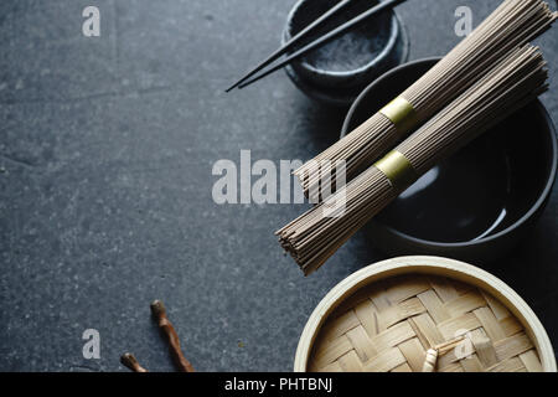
Is the green paper band around noodles at (397, 170) set back farther from the camera than the point at (187, 274)? no
Is the point at (396, 119) set back farther from the camera than the point at (45, 20)? no
Is the point at (44, 240) set back farther from the camera than the bundle of dried soba noodle at (416, 158)? yes
what is distance of the dried wooden twig at (170, 336) to the camera
A rough figure will do. Write numbers in words. seven hundred thirty millimetres
Any idea how far the point at (187, 274) is from the dried wooden twig at (170, 336)? A rough figure will do. Write numbers in words. fifty-three millimetres
Straight-line distance, the green paper band around noodles at (397, 170) to the bundle of dried soba noodle at (416, 158)? A rough figure will do. Write numbers in words. fifteen millimetres
